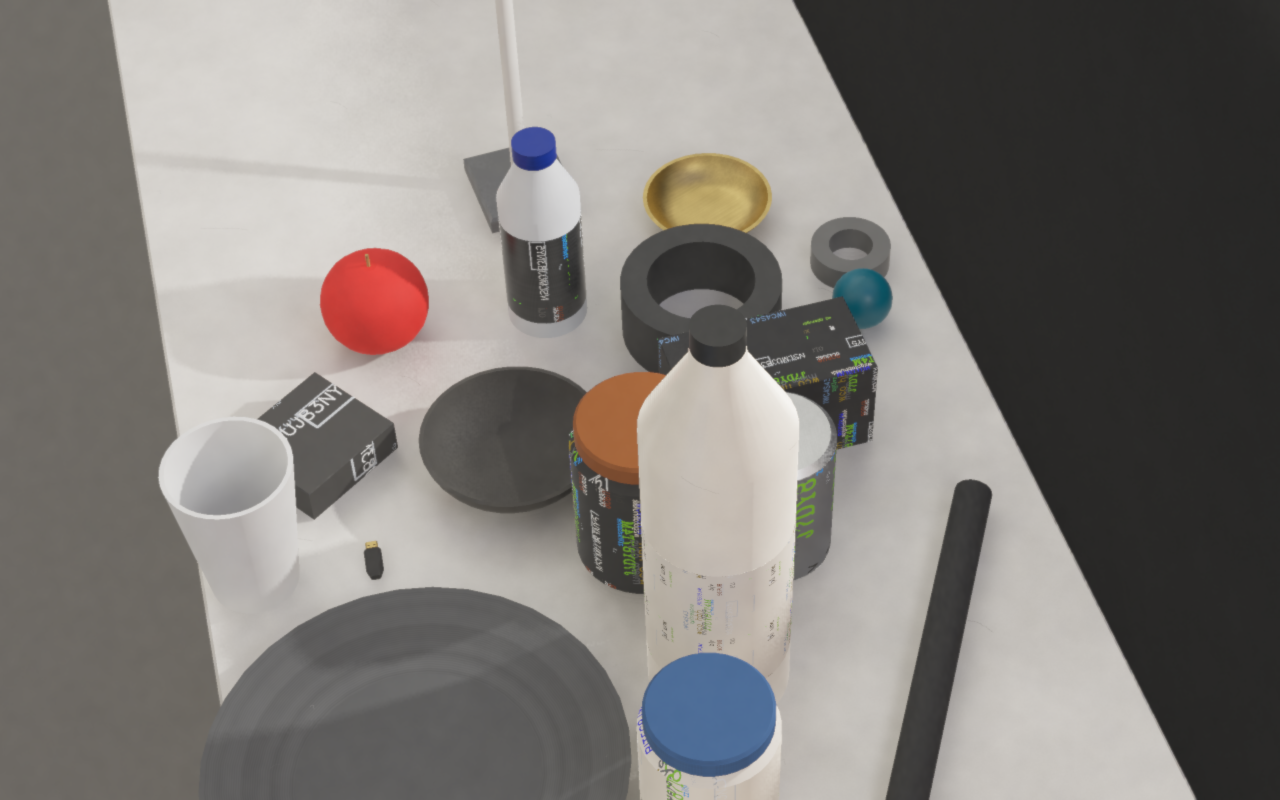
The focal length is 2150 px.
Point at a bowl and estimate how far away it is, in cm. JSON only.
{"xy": [707, 192], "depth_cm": 162.7}
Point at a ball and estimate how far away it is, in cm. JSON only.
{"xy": [865, 296], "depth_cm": 150.3}
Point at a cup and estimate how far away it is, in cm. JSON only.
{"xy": [232, 482], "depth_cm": 137.7}
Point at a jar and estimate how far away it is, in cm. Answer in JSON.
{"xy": [709, 732], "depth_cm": 118.1}
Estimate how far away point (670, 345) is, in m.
1.424
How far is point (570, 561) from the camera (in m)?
1.403
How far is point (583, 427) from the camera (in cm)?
131.4
